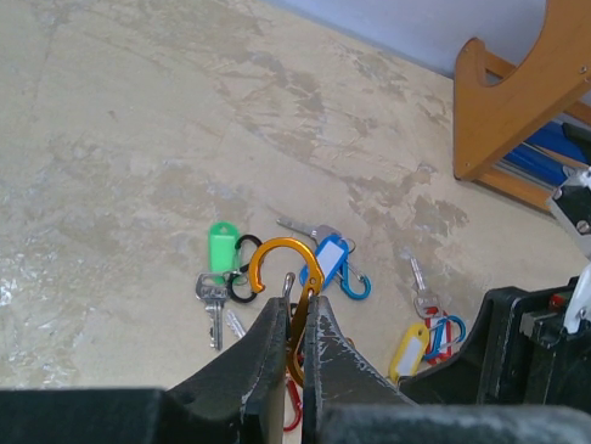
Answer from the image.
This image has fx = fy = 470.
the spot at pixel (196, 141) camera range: 0.373 m.
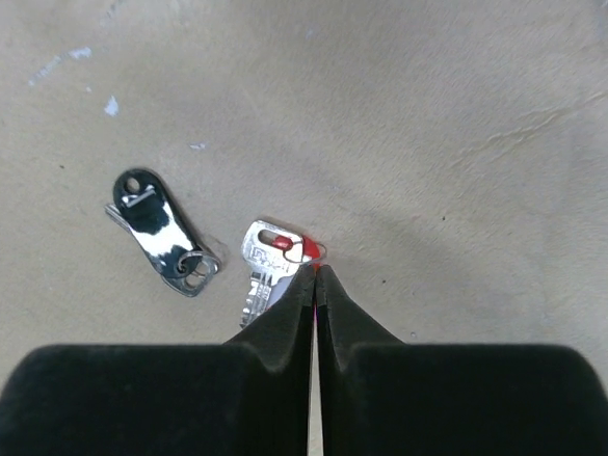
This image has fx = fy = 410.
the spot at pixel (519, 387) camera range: 0.031 m.
